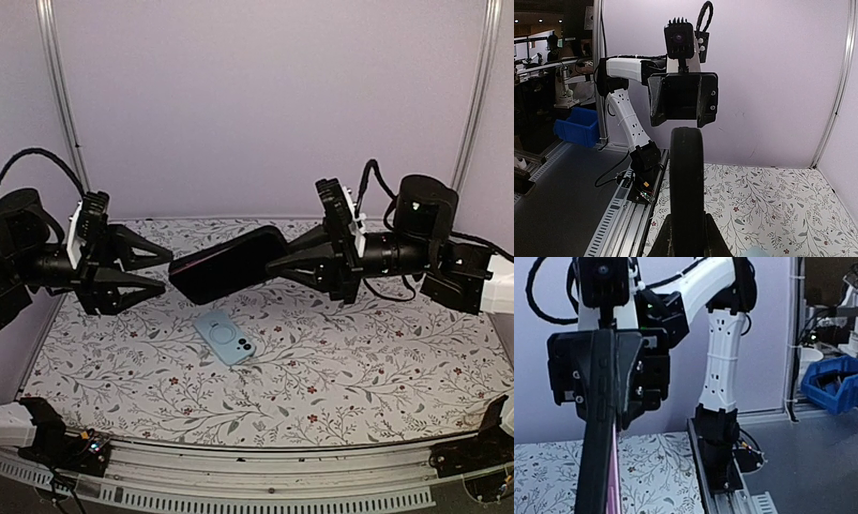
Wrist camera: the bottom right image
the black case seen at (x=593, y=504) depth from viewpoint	11.0 cm
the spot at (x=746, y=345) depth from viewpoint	84.0 cm
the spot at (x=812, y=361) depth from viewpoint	106.0 cm
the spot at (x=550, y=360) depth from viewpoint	24.8 cm
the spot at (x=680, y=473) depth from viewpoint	69.0 cm
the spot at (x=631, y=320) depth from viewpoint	26.4 cm
